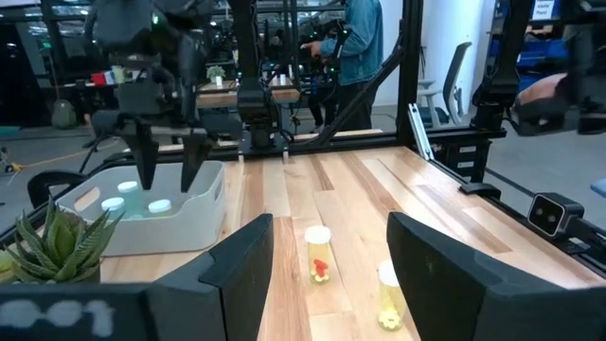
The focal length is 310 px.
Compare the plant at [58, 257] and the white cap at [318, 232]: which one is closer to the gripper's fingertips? the white cap
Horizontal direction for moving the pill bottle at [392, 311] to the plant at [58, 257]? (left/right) left
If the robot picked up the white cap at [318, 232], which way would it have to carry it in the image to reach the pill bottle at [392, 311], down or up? down
